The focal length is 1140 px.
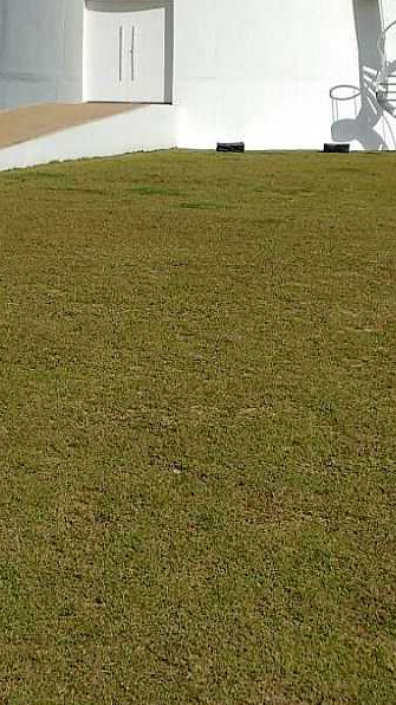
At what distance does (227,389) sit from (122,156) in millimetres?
13695

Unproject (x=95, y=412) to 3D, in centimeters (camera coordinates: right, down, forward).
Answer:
(-49, 28, 539)

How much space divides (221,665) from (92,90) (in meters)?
20.5

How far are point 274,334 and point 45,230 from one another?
417 centimetres

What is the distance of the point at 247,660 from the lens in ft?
11.3

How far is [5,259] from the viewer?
8.94m

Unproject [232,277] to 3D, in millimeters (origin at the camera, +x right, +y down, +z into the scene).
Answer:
(251, -561, 8463)

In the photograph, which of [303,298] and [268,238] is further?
[268,238]

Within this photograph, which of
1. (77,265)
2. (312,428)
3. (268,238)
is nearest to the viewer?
(312,428)

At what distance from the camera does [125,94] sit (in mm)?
22763

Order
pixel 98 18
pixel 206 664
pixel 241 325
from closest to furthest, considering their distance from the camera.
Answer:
pixel 206 664 < pixel 241 325 < pixel 98 18

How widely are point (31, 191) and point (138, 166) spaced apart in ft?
12.9

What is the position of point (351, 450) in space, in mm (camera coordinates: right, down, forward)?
(656, 412, 5019)

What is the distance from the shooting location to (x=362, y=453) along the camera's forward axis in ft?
16.4

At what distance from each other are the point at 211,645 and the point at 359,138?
22.3 m

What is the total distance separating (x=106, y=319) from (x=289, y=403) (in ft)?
6.10

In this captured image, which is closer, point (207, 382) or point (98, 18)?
point (207, 382)

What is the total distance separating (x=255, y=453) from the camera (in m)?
4.95

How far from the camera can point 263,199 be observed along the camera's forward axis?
1337cm

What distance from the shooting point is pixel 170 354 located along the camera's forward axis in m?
6.35

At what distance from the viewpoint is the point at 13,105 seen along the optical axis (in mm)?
23268

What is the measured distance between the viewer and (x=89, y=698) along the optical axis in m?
3.23

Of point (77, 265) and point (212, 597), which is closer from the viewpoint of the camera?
point (212, 597)
